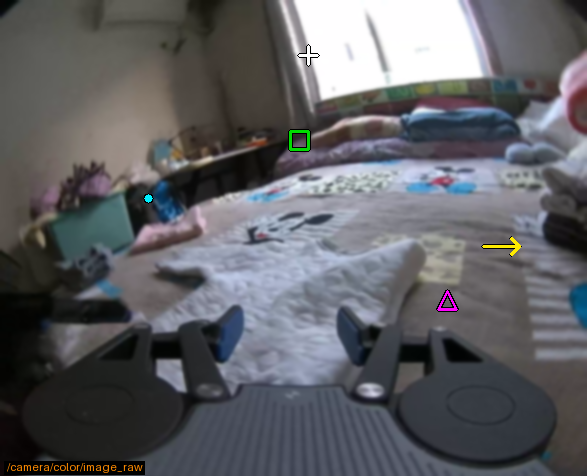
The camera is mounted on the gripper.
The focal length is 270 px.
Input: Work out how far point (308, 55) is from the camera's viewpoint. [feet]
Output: 5.1 feet
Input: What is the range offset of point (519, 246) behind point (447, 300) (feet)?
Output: 0.1 feet
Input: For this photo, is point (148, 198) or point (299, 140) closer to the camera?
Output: Point (148, 198)
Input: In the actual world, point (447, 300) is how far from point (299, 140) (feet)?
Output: 5.5 feet
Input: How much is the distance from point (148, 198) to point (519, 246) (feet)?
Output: 4.9 feet
